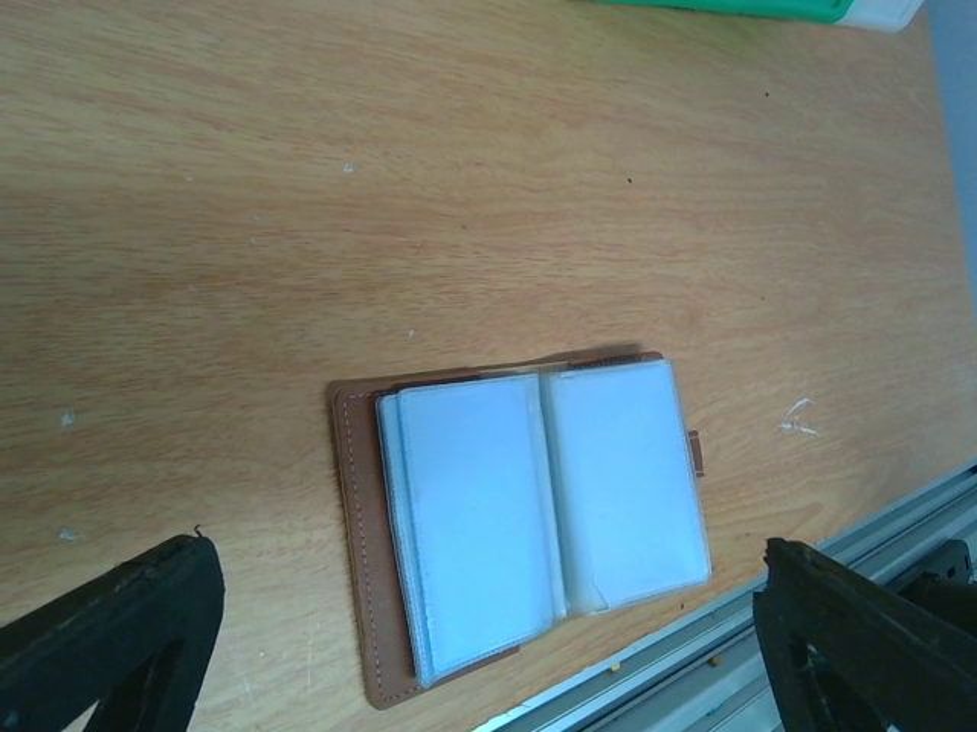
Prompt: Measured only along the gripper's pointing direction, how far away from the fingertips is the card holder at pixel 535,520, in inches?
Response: 4.1 inches

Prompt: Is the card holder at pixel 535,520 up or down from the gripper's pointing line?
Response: Down

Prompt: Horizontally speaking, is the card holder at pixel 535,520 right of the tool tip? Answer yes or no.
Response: Yes

